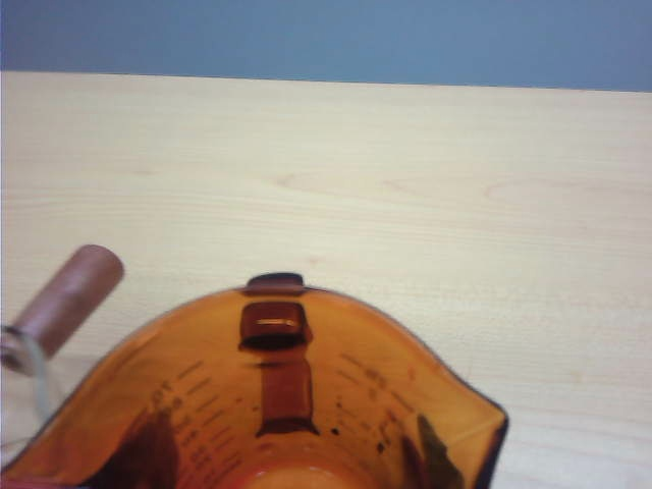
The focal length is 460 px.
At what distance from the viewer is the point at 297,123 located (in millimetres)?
370

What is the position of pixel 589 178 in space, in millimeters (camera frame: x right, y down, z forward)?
(165, -41, 298)

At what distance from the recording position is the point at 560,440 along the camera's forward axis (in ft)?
0.512

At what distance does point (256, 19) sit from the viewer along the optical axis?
0.415 meters

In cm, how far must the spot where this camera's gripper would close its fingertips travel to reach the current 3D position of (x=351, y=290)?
12.1

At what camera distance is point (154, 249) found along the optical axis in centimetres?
23.9

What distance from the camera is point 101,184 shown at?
11.50 inches

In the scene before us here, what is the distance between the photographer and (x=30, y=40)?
449mm

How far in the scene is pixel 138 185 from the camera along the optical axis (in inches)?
11.46

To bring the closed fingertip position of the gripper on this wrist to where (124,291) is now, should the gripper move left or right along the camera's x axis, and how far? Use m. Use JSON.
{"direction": "left", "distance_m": 0.086}

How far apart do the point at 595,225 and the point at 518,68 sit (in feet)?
0.720

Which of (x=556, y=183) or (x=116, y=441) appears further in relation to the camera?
(x=556, y=183)

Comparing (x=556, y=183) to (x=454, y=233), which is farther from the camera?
(x=556, y=183)

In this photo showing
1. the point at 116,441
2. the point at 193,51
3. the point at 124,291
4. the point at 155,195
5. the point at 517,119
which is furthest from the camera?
the point at 193,51

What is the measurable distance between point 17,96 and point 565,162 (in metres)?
0.459

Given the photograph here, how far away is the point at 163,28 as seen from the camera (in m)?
0.429

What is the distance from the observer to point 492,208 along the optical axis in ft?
0.889

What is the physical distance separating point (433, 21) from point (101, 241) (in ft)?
1.056

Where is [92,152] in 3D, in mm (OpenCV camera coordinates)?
(-168, -64, 327)

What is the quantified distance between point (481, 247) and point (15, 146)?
12.87 inches

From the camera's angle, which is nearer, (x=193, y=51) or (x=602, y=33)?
(x=602, y=33)

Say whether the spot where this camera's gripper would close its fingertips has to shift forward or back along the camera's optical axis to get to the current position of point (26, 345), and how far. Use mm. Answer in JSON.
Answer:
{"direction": "forward", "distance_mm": 38}

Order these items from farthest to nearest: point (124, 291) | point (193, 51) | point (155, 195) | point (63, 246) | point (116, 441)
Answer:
point (193, 51)
point (155, 195)
point (63, 246)
point (124, 291)
point (116, 441)

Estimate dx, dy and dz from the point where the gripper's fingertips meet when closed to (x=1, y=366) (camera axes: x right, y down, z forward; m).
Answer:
(-0.086, -0.002, 0.038)

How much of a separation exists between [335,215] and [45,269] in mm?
149

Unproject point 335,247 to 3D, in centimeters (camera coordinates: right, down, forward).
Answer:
(0.2, 0.2, 24.1)

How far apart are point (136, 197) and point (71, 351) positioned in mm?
118
